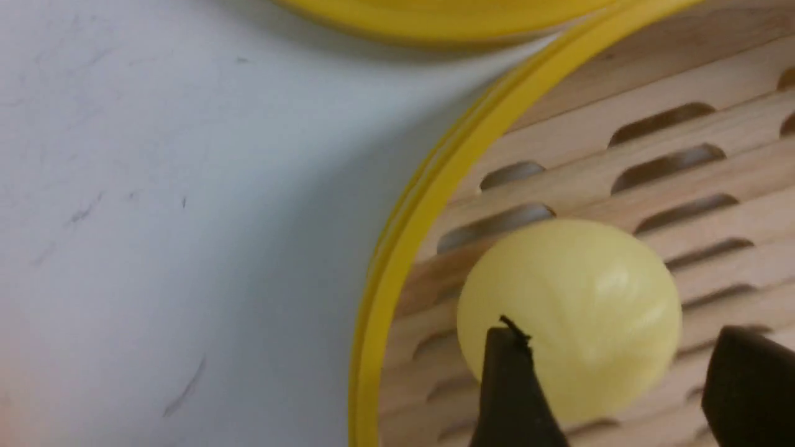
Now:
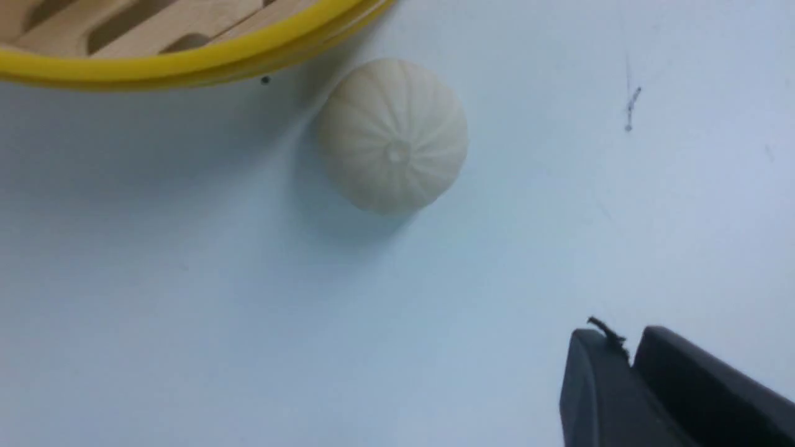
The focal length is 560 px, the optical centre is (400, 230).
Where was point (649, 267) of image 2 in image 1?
out of view
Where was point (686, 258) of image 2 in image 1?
out of view
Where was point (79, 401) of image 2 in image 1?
out of view
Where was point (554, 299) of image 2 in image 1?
out of view
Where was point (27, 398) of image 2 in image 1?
out of view
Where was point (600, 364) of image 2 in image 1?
on the gripper
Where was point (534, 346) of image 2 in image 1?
out of view
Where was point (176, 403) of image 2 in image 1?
out of view
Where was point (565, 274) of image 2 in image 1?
out of view
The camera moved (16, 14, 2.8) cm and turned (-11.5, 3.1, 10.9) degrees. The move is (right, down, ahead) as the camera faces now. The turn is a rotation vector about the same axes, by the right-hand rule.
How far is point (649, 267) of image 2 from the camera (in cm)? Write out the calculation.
Same point in image 1: out of view, so can't triangulate
Estimated depth ≈ 24.4 cm
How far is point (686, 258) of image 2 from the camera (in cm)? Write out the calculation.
Same point in image 1: out of view, so can't triangulate
Estimated depth ≈ 24.5 cm
